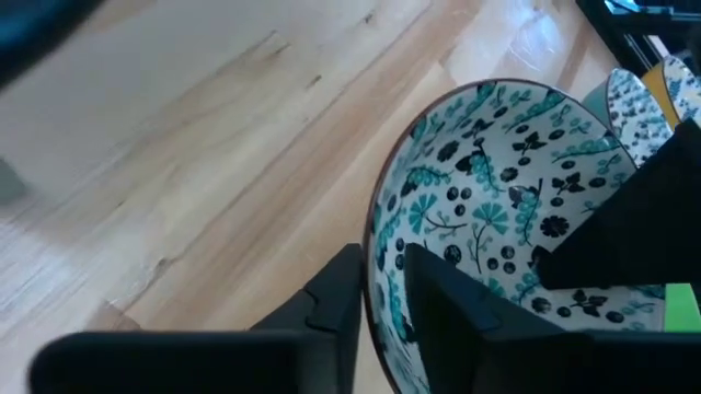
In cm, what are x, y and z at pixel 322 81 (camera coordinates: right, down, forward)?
(-1.9, -7.4, 22.0)

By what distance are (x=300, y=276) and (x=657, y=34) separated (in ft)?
1.76

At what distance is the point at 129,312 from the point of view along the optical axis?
14.3 cm

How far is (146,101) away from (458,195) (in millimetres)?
153

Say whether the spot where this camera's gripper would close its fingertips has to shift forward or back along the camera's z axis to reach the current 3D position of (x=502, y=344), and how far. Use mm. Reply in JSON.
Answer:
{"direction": "back", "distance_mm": 58}

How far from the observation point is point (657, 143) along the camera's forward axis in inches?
13.63

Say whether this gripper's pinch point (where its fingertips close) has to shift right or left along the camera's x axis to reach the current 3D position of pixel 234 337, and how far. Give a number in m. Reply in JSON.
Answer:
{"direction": "left", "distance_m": 0.022}

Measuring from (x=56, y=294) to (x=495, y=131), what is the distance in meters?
0.18

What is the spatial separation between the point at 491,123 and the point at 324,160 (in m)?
0.10

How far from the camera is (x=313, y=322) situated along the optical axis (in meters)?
0.06

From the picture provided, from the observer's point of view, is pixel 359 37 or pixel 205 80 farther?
pixel 359 37

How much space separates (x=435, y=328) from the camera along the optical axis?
3.10 inches

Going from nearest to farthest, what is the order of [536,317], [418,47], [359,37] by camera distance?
1. [536,317]
2. [359,37]
3. [418,47]

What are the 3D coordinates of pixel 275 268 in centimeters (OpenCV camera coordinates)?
(-3.9, 3.4, 17.7)

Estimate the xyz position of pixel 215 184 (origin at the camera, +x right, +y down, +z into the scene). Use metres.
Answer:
(-0.067, -0.008, 0.173)

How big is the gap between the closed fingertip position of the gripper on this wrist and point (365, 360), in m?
0.10

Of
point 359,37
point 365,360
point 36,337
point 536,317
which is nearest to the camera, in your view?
point 536,317

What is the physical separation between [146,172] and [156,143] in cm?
1.5

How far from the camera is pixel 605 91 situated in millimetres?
293

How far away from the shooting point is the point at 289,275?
180 millimetres

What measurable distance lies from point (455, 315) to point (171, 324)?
130mm

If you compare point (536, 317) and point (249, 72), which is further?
point (249, 72)

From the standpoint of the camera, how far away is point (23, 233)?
13.3cm

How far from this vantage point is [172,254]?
156 mm

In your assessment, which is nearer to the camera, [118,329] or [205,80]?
[118,329]

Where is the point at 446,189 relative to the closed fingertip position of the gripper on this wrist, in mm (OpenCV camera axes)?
(32, -24, 50)

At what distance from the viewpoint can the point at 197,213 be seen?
0.17m
